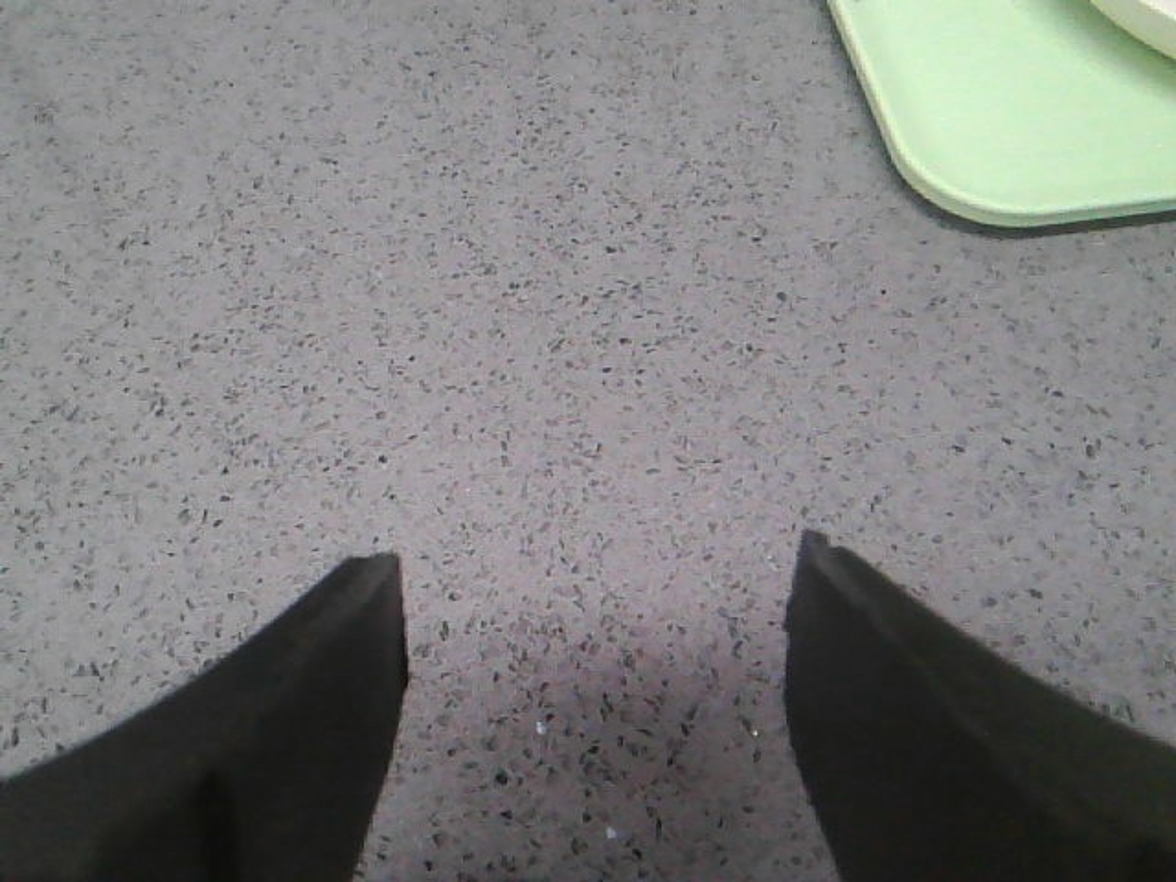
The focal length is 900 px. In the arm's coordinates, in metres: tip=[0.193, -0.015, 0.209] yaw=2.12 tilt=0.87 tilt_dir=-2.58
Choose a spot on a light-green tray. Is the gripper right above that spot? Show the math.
Light-green tray: pixel (1022, 111)
Spot straight below the gripper: (577, 768)
Gap right in the image ~ 0.142 m
Gap up in the image ~ 0.205 m
Image right, in the arm's axes = (cos(yaw), sin(yaw)) = (cos(2.12), sin(2.12)) = (-0.522, 0.853)
Image up, in the arm's axes = (-sin(yaw), cos(yaw)) = (-0.853, -0.522)
Move = gap right * image right + gap up * image up = 0.142 * (-0.522, 0.853) + 0.205 * (-0.853, -0.522) = (-0.249, 0.014) m
Target = tip + move = (0.193, -0.015) + (-0.249, 0.014) = (-0.056, -0.001) m
Distance to move = sqrt((-0.249)**2 + 0.014**2) = 0.249 m
Lined up (within 0.02 m)? 0.249 >= 0.02, so no
